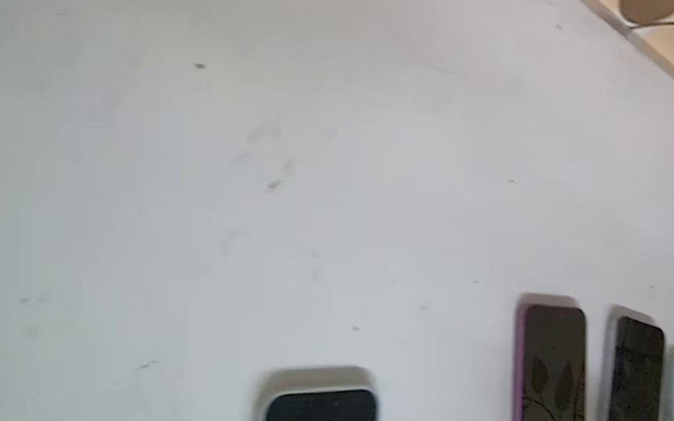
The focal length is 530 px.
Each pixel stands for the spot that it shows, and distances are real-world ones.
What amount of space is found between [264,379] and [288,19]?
0.209 metres

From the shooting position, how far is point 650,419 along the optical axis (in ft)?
1.400

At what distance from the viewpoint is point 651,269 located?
0.462 metres

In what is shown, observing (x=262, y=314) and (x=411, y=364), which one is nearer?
(x=262, y=314)

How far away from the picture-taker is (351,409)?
324 millimetres

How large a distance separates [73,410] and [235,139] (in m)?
0.150

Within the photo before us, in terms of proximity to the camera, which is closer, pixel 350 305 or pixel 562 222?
pixel 350 305

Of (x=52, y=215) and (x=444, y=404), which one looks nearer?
(x=52, y=215)

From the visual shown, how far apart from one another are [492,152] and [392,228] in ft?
0.359

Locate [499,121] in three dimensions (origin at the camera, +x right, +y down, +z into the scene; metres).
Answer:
(0.134, -0.068, 0.409)

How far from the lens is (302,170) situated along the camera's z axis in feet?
1.117

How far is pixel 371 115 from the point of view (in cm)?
36.4

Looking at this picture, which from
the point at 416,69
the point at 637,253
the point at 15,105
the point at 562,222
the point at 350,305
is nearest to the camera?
the point at 15,105

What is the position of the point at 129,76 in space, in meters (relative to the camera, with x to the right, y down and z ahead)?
(-0.109, -0.069, 0.309)

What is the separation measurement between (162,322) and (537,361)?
10.27 inches

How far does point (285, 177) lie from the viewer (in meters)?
0.335

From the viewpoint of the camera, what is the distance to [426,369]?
0.358m

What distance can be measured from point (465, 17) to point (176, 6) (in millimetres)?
216

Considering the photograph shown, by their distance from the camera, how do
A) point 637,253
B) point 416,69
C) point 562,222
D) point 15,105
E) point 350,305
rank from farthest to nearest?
point 637,253 > point 562,222 > point 416,69 > point 350,305 > point 15,105

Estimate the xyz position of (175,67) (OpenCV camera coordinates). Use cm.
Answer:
(-8.8, -7.7, 31.9)

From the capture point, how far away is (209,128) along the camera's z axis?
32.2 cm

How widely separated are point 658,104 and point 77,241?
52.4 cm

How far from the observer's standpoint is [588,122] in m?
0.451
